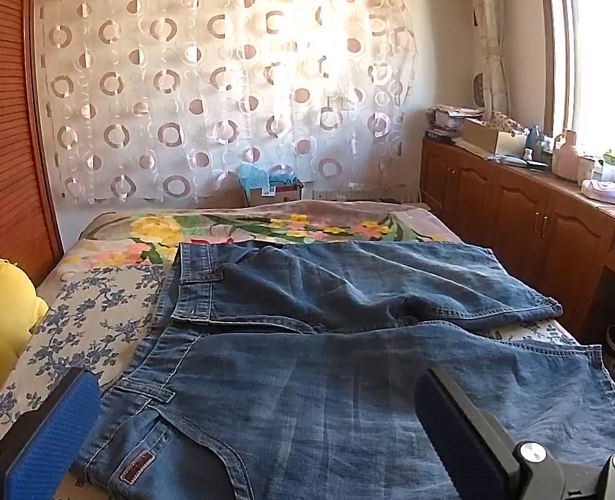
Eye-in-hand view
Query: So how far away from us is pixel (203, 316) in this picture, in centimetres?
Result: 39.1 cm.
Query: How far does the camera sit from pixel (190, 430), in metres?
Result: 0.260 m.
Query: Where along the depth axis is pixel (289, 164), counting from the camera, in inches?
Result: 85.4 in.
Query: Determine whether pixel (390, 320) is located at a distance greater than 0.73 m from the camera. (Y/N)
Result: N.
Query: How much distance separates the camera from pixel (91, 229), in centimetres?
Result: 131.2 cm.
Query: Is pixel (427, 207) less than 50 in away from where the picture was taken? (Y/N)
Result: N.
